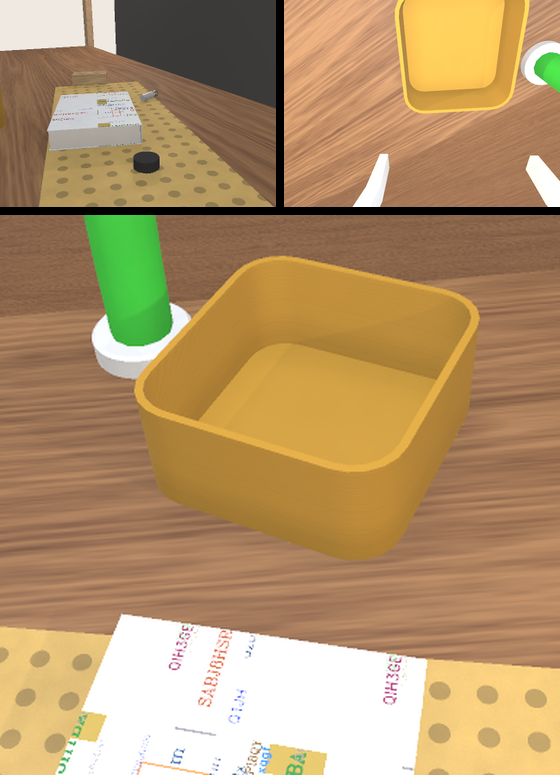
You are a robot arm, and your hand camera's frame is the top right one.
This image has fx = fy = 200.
The spot at pixel [331, 48] is at a depth of 41.6 cm.
Out of the spot at pixel [555, 105] and the bin at [459, 52], the one further from the camera is the spot at pixel [555, 105].
Out of the spot at pixel [491, 186] and the spot at pixel [467, 58], closest to the camera is the spot at pixel [467, 58].
Along the camera's viewing axis, the spot at pixel [420, 91] is 46.1 cm out.
The spot at pixel [369, 57] lies at roughly 42.6 cm from the camera.
The spot at pixel [293, 34] lies at roughly 40.1 cm from the camera.
The distance of the spot at pixel [555, 105] from the bin at [459, 52] is about 130.4 cm.
